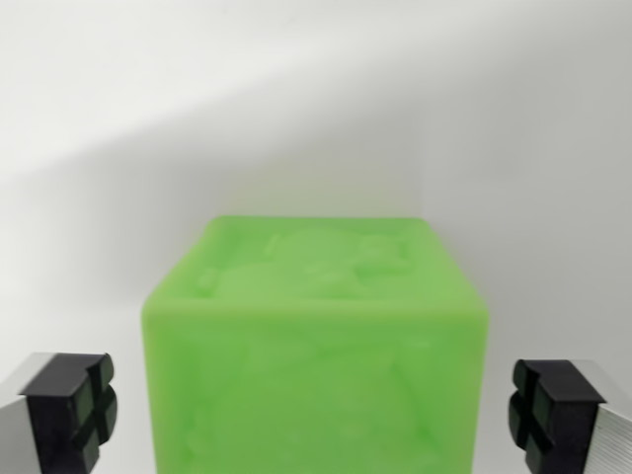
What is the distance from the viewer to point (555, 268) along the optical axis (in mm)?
129

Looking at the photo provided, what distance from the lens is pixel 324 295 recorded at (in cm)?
8.8

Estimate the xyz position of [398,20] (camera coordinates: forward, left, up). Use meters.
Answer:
(0.112, -0.017, 0.049)

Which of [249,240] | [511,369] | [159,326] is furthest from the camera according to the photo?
[511,369]

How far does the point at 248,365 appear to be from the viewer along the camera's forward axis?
0.263 ft

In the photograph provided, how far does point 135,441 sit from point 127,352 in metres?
0.03

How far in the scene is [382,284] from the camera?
0.308 feet

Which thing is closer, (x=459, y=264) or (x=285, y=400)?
(x=285, y=400)

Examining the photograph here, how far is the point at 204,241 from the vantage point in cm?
11.3

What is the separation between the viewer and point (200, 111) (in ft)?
0.39

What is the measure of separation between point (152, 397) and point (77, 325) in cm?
6.3

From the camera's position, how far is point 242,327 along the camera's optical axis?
0.08 m

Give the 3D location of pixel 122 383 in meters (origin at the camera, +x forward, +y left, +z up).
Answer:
(0.138, 0.055, -0.040)

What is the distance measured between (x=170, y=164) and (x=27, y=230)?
40 millimetres

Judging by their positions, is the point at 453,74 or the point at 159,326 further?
the point at 453,74

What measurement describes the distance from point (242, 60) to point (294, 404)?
77 mm

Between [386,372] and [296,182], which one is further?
[296,182]

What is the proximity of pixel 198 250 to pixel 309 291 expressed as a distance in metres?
0.03

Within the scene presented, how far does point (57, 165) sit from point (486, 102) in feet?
0.34

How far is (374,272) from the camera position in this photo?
0.325ft

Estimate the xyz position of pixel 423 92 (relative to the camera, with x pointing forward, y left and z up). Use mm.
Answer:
(117, -23, 34)

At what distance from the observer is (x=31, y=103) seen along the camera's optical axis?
117 millimetres

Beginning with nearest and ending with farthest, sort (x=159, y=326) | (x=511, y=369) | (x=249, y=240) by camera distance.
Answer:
(x=159, y=326), (x=249, y=240), (x=511, y=369)
